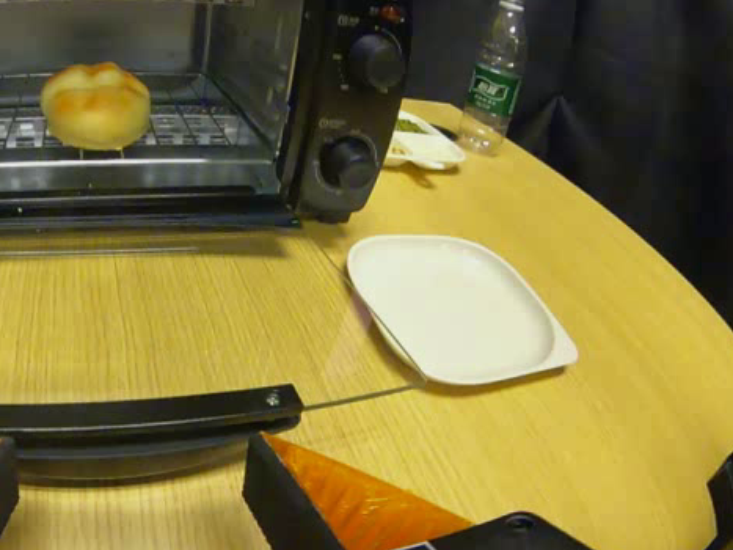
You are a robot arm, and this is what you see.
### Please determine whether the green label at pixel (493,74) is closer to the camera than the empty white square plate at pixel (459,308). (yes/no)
no

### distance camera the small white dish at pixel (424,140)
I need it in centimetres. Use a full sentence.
The distance between the lens and the small white dish at pixel (424,140) is 48.7 cm.

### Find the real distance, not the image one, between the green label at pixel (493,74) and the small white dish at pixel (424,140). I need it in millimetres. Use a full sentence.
The real-world distance between the green label at pixel (493,74) and the small white dish at pixel (424,140) is approximately 124 mm.

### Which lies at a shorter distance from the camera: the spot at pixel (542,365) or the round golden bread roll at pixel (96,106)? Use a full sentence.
Between the spot at pixel (542,365) and the round golden bread roll at pixel (96,106), the one that comes first in depth is the round golden bread roll at pixel (96,106).

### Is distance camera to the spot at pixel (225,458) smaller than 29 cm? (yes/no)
yes

